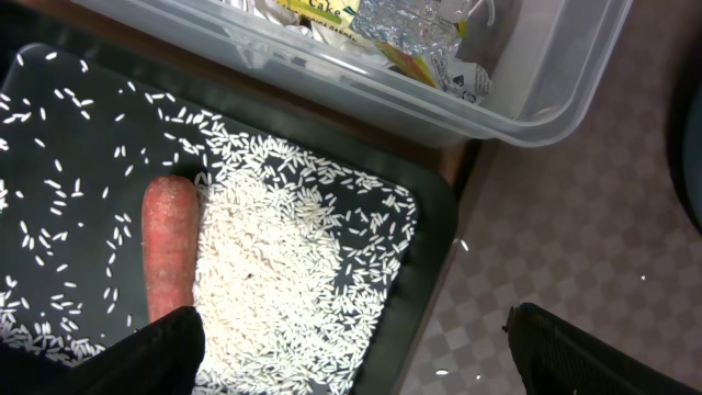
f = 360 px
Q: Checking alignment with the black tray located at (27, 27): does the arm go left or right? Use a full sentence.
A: The black tray located at (27, 27) is positioned to the gripper's left.
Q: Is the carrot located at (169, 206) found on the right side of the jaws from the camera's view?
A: No.
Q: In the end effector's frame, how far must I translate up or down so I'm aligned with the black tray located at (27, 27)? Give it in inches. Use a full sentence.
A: The up/down move of the end effector in its own frame that lines it up with the black tray located at (27, 27) is 2.8 inches up.
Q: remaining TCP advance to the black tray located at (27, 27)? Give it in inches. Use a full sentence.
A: The forward distance from the fingertips along the gripper's axis to the black tray located at (27, 27) is 5.8 inches.
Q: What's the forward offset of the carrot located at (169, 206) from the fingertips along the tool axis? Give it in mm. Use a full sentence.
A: Looking down the gripper's axis, the fingertips are behind the carrot located at (169, 206) by 88 millimeters.
